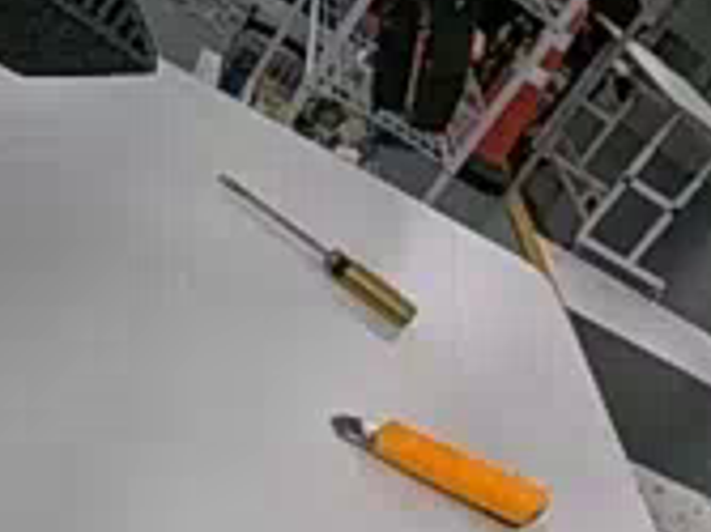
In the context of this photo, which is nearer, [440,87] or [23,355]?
[23,355]

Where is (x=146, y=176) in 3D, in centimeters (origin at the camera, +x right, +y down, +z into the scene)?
(-14.2, -6.1, 68.5)

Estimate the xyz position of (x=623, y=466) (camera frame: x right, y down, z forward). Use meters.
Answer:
(0.218, 0.162, 0.720)

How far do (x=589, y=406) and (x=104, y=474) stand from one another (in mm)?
466

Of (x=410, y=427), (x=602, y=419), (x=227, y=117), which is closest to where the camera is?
(x=410, y=427)

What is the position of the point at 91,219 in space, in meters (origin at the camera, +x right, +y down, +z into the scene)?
(-0.159, -0.027, 0.604)

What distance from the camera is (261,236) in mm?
709

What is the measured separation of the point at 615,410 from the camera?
2.706m

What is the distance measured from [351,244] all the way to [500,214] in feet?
9.274

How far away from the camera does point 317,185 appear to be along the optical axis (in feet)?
2.774

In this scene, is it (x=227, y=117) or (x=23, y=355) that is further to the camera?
(x=227, y=117)

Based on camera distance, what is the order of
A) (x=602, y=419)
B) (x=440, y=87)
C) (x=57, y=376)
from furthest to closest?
(x=602, y=419), (x=440, y=87), (x=57, y=376)

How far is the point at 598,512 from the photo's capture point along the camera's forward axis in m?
0.644

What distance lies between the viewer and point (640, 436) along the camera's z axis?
2659 millimetres

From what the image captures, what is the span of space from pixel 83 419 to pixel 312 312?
22.8 cm

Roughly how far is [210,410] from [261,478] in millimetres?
50

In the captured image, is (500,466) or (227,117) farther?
(227,117)

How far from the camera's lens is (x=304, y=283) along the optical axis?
0.688m

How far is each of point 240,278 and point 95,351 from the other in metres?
0.154

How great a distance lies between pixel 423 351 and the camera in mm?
702

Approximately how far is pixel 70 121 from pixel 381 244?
0.265 m

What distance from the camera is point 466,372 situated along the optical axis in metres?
0.714

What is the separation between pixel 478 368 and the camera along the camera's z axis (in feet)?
2.395
